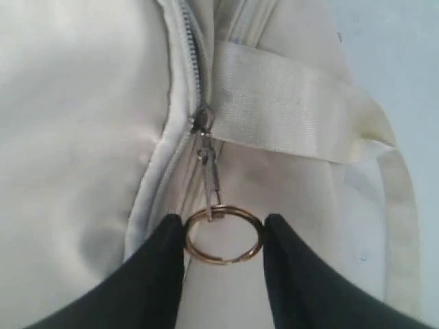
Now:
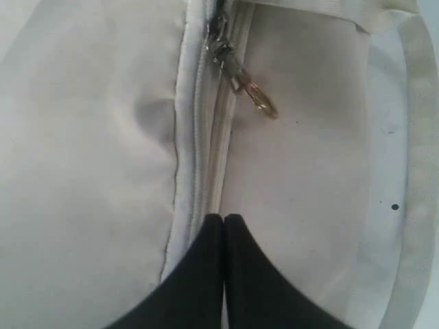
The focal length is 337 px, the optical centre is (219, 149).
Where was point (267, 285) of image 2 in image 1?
on the gripper
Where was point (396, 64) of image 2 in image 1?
[373, 186]
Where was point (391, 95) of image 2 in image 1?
[367, 218]
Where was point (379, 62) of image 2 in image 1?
[356, 182]
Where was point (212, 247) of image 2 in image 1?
on the gripper
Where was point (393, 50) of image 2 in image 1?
[370, 172]
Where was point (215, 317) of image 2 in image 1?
on the gripper
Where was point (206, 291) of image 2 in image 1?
on the gripper
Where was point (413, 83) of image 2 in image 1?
[389, 209]
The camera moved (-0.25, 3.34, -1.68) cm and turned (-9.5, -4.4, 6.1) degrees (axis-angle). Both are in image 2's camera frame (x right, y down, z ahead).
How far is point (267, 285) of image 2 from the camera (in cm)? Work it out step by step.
Same point in image 1: it moves with the camera, so can't triangulate
Depth by eye ≈ 7.4 cm
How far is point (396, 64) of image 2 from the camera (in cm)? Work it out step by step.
Same point in image 1: (373, 186)
Lens distortion: small
Corrected for the turn = (373, 186) rotated by (9.5, 4.4, -6.1) degrees = (406, 112)
Disparity in y = 112 - 64 = 48 px
Pixels from centre = 112 - 149 = -37 px
Depth = (focal length × move down - pixels from centre × move ahead) / disparity = (337 × 3.34 - (-37) × (-1.68)) / 48 = (1125.58 - 62.16) / 48 = 1063.42 / 48 = 22.2 cm
